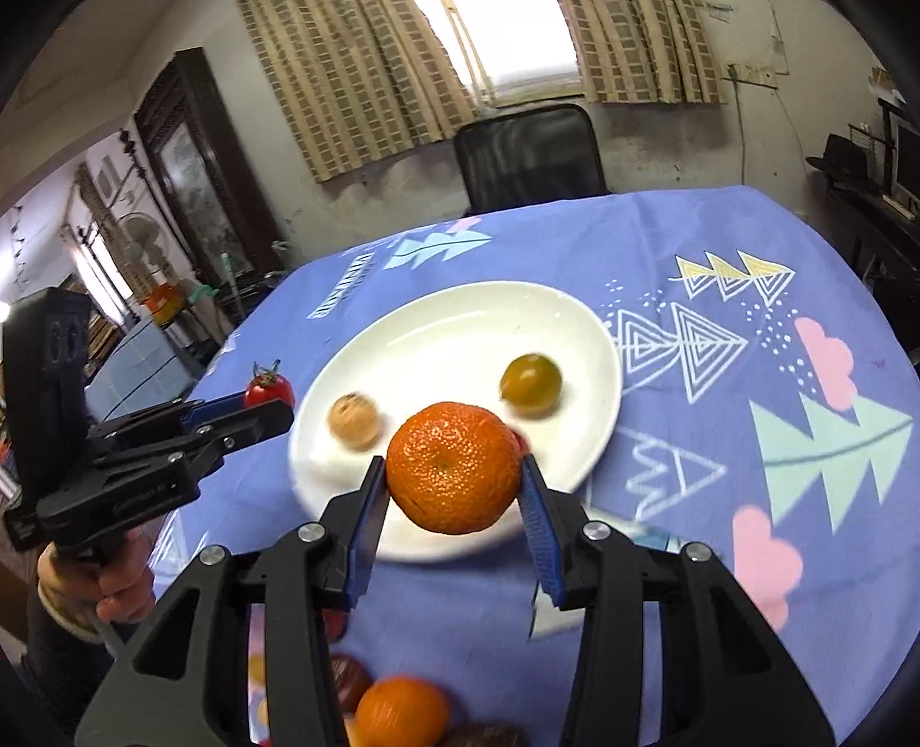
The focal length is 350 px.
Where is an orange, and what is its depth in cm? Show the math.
Position in the image: (452, 457)
Endpoints: (386, 468), (519, 468)
Span in the image = 519 - 386 = 133 px
Real span ≈ 4.1 cm
Distance from the camera = focal length × real span / span in the image = 350 × 4.1 / 133 = 10.8 cm
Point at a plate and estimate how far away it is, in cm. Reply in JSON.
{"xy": [445, 346], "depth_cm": 32.7}
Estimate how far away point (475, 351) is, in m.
0.309
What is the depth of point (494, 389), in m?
0.272
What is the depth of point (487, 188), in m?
0.976
